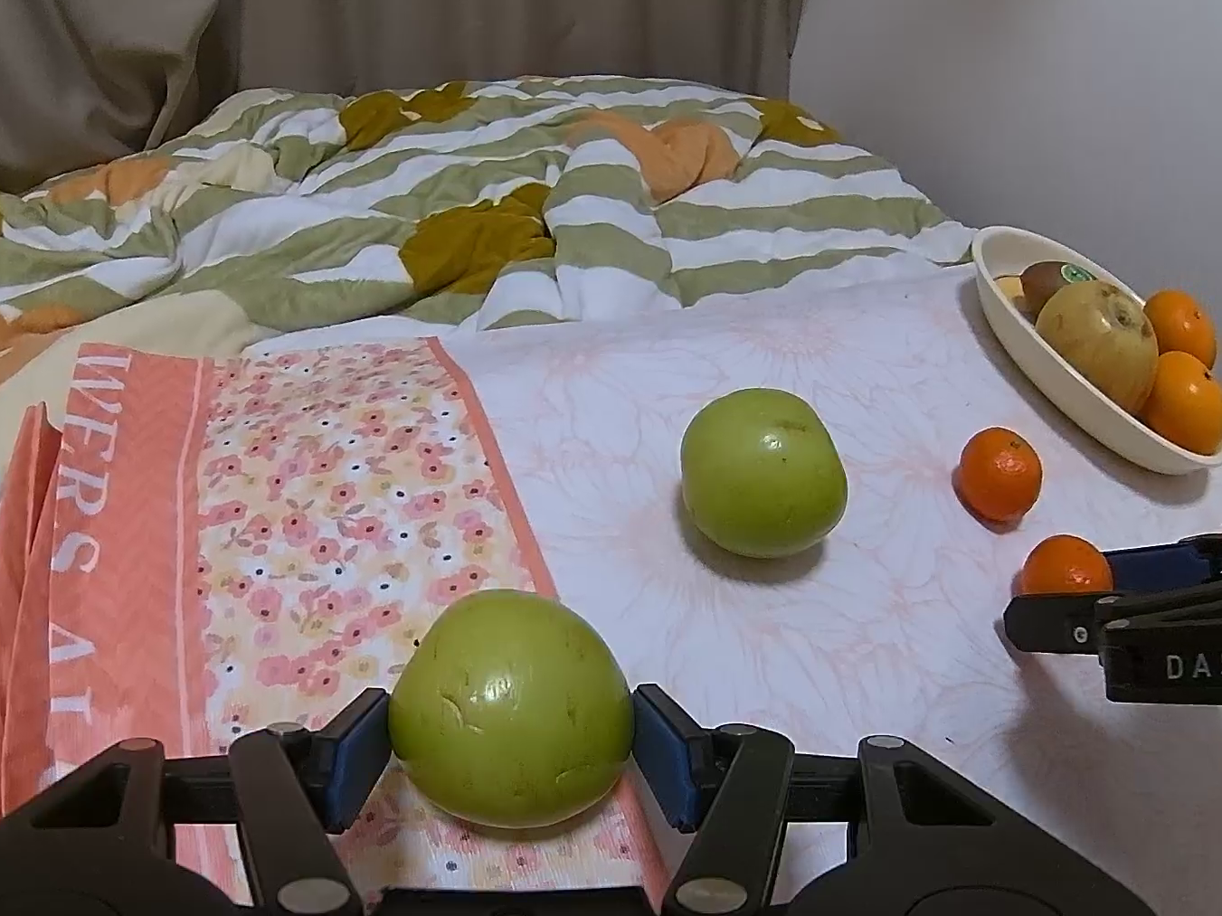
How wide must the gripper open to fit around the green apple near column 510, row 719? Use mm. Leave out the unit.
51
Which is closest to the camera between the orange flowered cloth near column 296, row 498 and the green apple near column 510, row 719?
green apple
